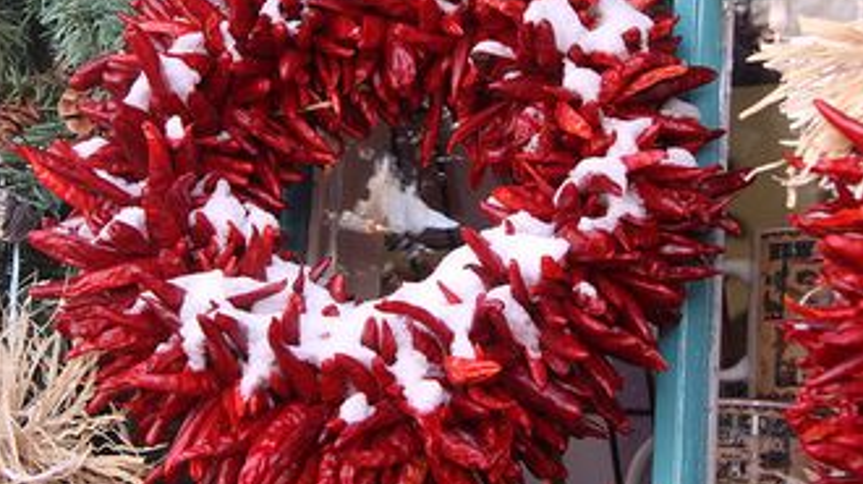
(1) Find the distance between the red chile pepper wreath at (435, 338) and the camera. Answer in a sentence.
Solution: The depth is 1.24 meters.
